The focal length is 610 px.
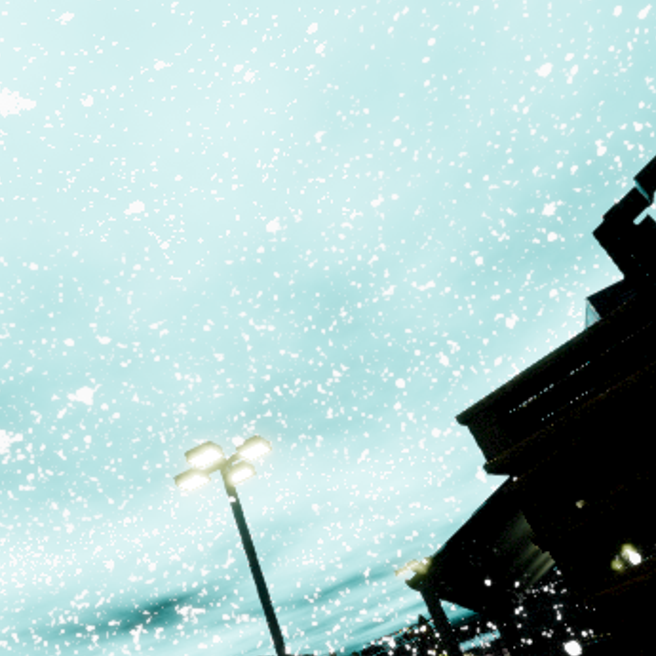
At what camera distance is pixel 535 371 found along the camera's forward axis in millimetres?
1945

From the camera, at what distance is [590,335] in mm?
1876

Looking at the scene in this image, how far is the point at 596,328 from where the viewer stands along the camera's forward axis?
6.14ft

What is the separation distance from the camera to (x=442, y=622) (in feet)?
36.5

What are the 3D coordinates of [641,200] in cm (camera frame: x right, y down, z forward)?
(78, -30, 168)

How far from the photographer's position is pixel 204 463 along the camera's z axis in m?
13.8

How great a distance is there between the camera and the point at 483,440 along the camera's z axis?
2002 mm

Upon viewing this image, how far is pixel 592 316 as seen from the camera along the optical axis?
16.7 metres

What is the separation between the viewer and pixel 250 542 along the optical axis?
13198 millimetres

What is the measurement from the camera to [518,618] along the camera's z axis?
72.0m
